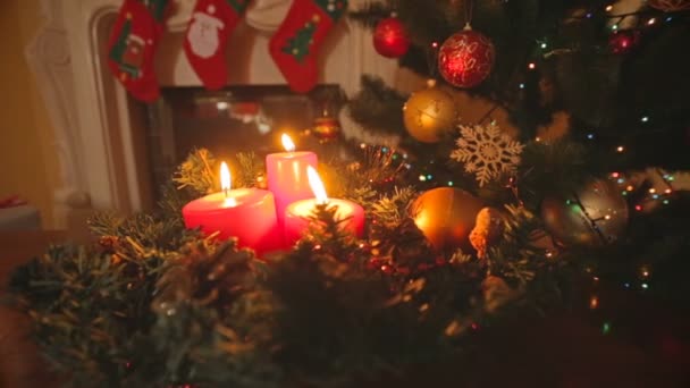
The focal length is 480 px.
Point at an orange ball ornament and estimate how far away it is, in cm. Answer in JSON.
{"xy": [446, 217], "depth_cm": 41.4}
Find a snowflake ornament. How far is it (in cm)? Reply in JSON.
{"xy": [487, 152], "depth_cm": 47.7}
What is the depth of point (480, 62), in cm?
53.0
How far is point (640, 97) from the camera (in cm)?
52.0
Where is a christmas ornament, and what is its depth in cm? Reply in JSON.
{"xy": [587, 214], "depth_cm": 48.7}
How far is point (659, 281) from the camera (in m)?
0.505
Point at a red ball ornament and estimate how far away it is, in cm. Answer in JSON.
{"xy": [466, 58], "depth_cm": 52.7}
